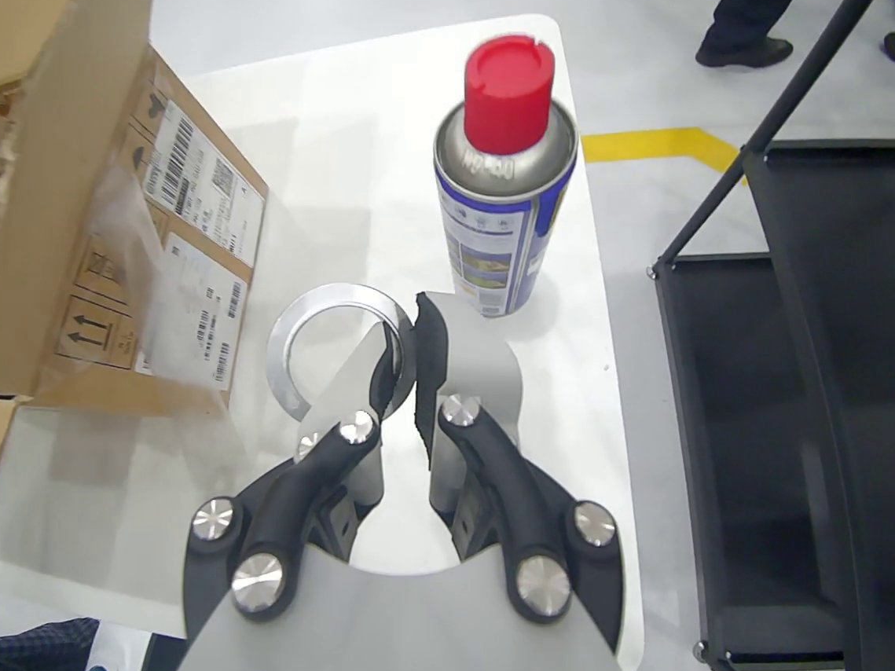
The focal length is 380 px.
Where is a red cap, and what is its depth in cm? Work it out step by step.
Position in the image: (508, 76)
Edge pixels: (465, 94), (550, 95)
Span in the image = sqrt((550 - 465)**2 + (95 - 94)**2) = 85 px
Real span ~ 2.9 cm
Depth = focal length * real span / span in the image = 380 * 2.9 / 85 = 13.0 cm
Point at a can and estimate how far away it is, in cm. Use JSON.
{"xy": [504, 148], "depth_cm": 14.2}
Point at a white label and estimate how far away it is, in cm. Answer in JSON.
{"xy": [190, 177], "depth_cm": 27.7}
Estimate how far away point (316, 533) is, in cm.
7.2
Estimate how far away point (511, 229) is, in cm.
17.0
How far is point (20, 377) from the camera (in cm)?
16.2
